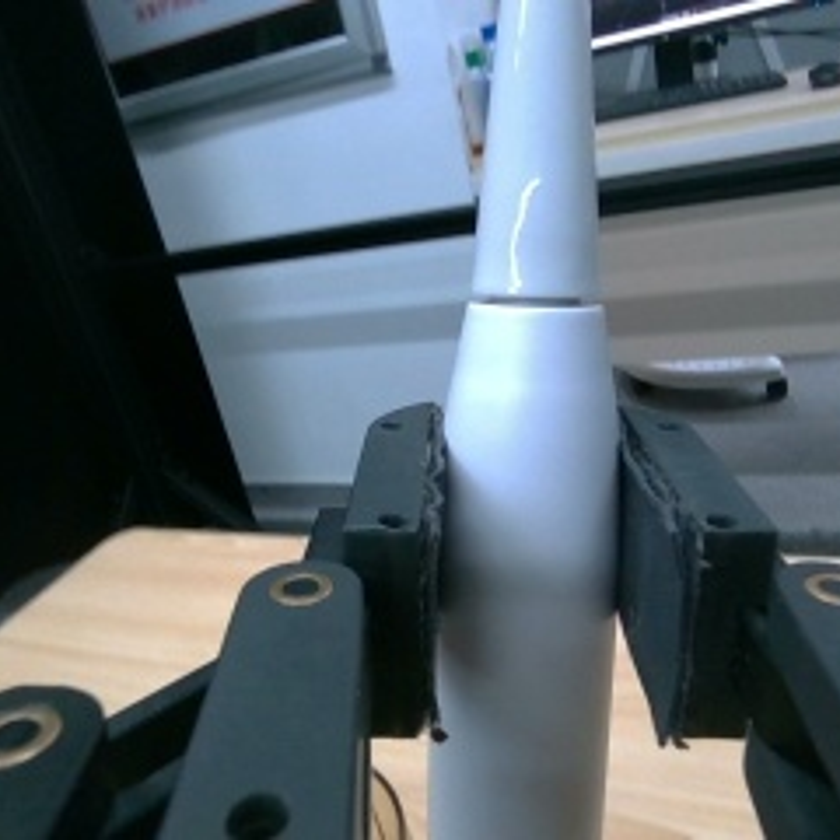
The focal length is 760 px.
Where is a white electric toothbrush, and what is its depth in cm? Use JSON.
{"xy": [533, 411], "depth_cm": 9.2}
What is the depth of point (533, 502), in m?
0.092
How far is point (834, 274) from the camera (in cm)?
118.7
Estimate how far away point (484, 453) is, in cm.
9.3
